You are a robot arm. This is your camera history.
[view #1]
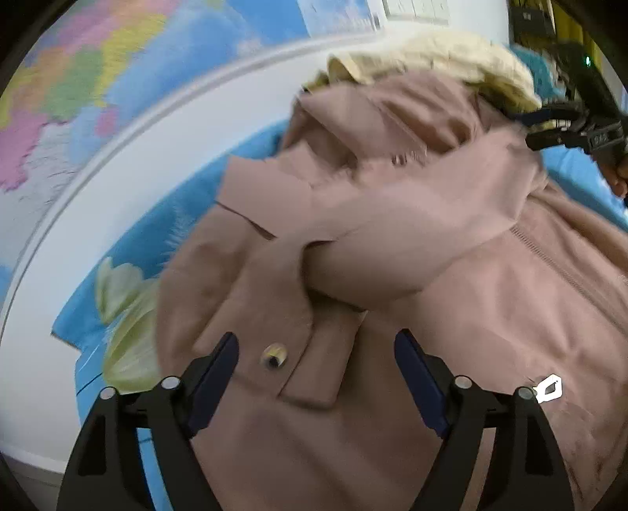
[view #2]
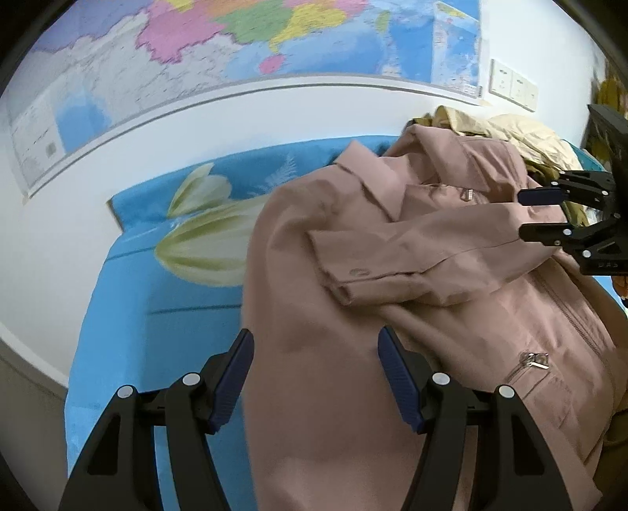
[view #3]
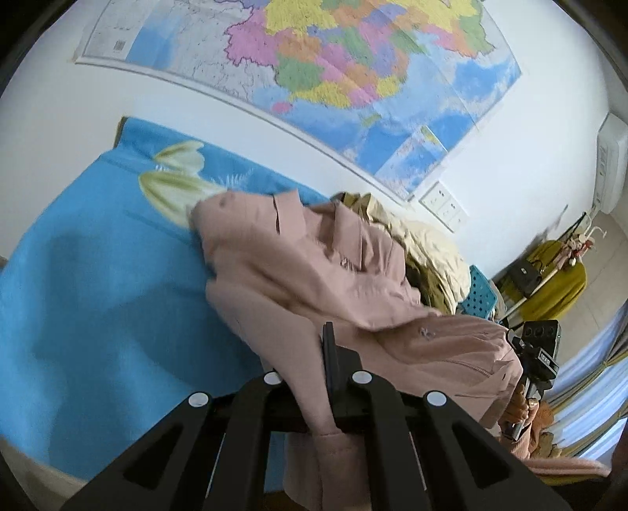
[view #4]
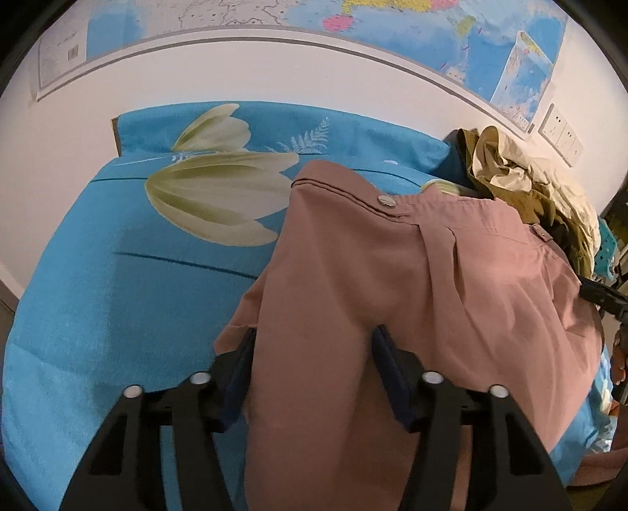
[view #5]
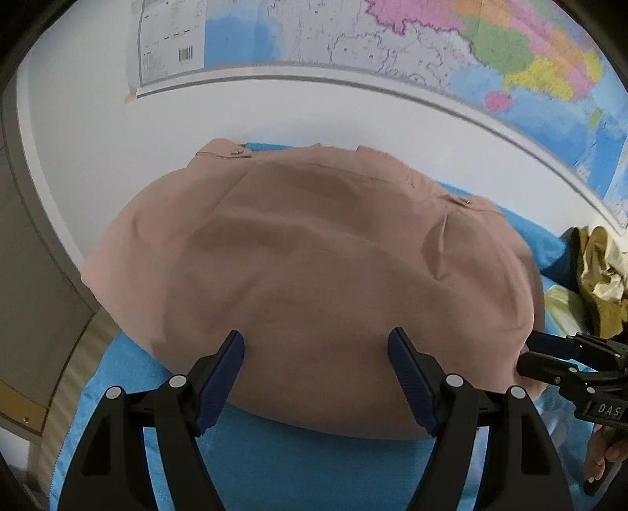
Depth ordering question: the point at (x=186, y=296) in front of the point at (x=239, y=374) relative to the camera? no
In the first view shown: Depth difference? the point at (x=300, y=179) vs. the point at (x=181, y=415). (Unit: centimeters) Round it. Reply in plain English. Seen from the camera, the point at (x=300, y=179) lies further off than the point at (x=181, y=415) by about 16 centimetres.
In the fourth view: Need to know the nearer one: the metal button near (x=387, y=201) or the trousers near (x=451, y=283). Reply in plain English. For the metal button near (x=387, y=201) versus the trousers near (x=451, y=283), closer to the camera is the trousers.
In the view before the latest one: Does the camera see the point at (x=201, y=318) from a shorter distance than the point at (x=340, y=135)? yes
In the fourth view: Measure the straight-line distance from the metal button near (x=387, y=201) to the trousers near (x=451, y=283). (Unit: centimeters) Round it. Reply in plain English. The straight-line distance between the metal button near (x=387, y=201) and the trousers near (x=451, y=283) is 7 centimetres.
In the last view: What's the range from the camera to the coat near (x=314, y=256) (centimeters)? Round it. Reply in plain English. The camera depth at the coat near (x=314, y=256) is 14 centimetres.
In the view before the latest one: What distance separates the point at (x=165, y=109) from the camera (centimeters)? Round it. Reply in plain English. The z-distance from the camera to the point at (x=165, y=109) is 22 centimetres.
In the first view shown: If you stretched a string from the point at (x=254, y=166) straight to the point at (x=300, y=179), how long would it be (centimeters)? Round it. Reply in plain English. As the crow flies, the point at (x=254, y=166) to the point at (x=300, y=179) is 5 centimetres.
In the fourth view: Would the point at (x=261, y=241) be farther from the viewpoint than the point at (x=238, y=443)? yes
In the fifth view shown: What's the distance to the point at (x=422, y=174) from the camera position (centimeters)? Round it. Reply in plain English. The camera sees the point at (x=422, y=174) at a depth of 23 centimetres.
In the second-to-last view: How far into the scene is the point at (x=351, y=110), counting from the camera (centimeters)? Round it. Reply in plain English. The point at (x=351, y=110) is at a depth of 29 centimetres.
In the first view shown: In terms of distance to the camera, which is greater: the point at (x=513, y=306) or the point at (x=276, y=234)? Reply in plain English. Of the point at (x=513, y=306) and the point at (x=276, y=234), the one farther from the camera is the point at (x=276, y=234).
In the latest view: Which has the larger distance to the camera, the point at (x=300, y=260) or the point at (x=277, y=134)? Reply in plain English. Measured from the camera, the farther of the point at (x=300, y=260) and the point at (x=277, y=134) is the point at (x=277, y=134).
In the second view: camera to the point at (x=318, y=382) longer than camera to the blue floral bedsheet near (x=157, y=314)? no
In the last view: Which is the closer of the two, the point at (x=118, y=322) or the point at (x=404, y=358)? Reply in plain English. Looking at the point at (x=118, y=322) and the point at (x=404, y=358), what sits nearer the lens is the point at (x=404, y=358).
